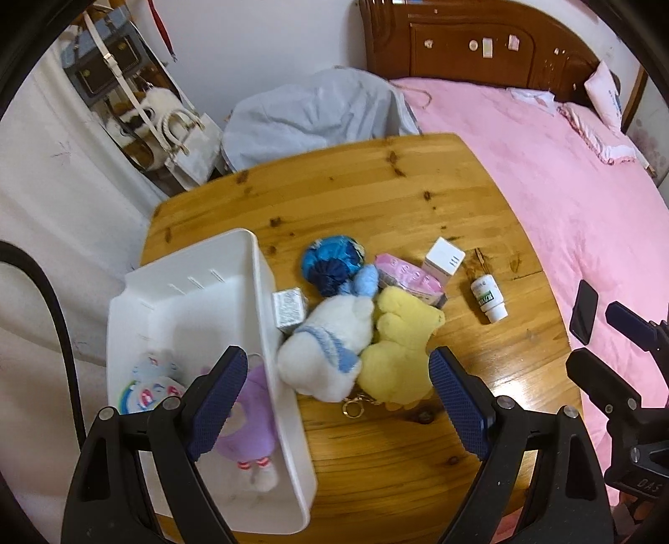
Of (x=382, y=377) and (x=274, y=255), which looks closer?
(x=382, y=377)

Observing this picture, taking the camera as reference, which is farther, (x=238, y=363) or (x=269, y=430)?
(x=269, y=430)

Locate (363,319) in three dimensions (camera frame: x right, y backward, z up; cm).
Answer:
(2.7, -24.4, -4.1)

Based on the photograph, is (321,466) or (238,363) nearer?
(238,363)

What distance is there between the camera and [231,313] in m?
0.308

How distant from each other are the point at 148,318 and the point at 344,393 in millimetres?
299

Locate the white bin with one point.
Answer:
[268,318]

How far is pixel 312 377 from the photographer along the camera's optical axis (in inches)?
8.58

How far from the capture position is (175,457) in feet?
0.155

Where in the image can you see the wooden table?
(376, 188)

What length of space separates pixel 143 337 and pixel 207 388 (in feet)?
1.004

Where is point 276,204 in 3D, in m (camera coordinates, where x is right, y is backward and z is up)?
(-0.089, -0.369, 0.109)

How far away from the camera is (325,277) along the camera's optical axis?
27.7cm

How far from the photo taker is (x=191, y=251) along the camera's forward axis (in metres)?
0.260

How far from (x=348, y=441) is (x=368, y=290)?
184mm

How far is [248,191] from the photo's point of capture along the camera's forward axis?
37.8cm

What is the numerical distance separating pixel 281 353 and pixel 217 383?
0.466ft

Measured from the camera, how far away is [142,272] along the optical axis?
0.261m

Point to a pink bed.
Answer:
[565, 168]

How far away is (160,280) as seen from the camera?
0.283m
